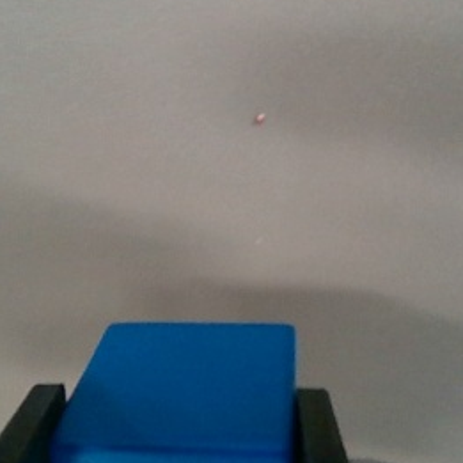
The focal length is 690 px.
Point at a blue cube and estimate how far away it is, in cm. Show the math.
Position in the image: (176, 456)
Edges: (52, 460), (293, 460)
Span in the image = 293 − 52 = 241 px
True span ≈ 4.8 cm
Distance = focal length × true span ÷ span in the image = 690 × 4.8 ÷ 241 = 13.7 cm
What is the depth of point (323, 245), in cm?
22.0
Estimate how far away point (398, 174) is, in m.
0.21
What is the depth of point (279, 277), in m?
0.23
